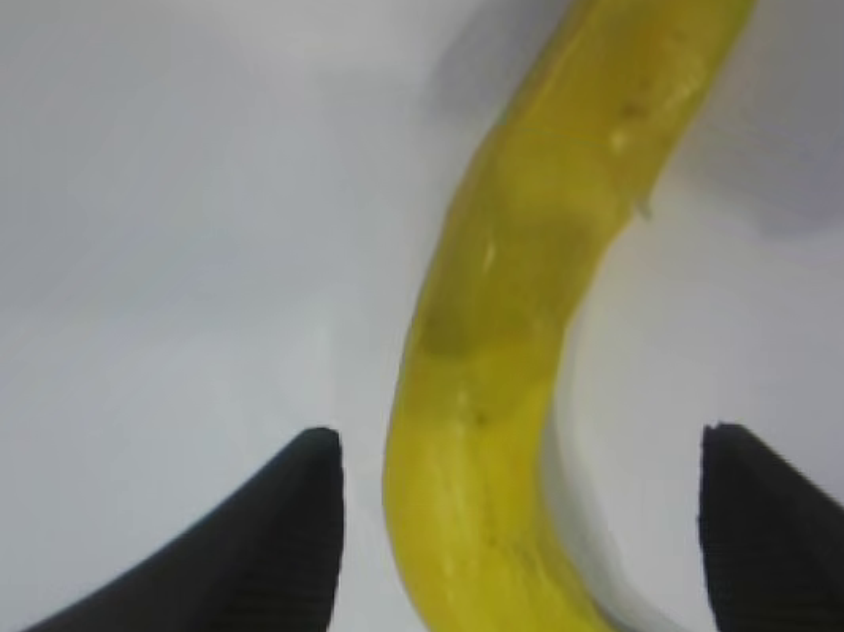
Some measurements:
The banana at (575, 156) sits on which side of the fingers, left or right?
Right.

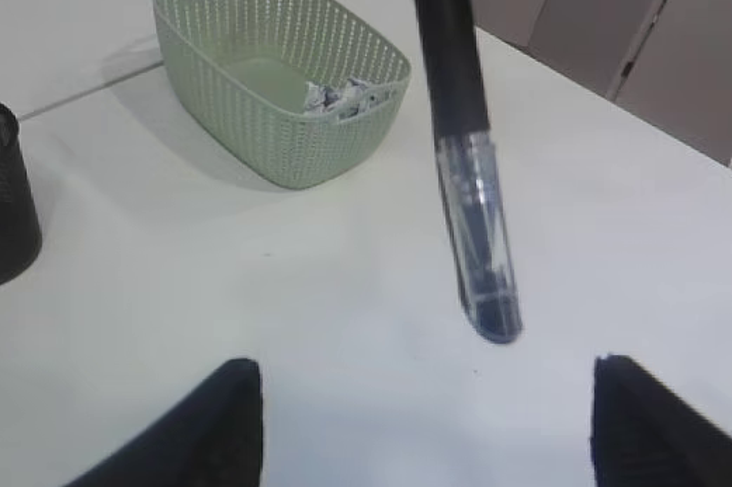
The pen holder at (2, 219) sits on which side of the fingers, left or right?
Left.

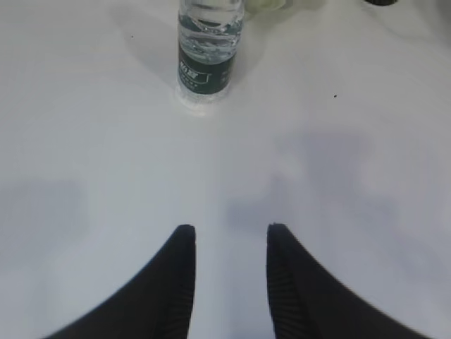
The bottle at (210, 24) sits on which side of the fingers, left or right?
Left.

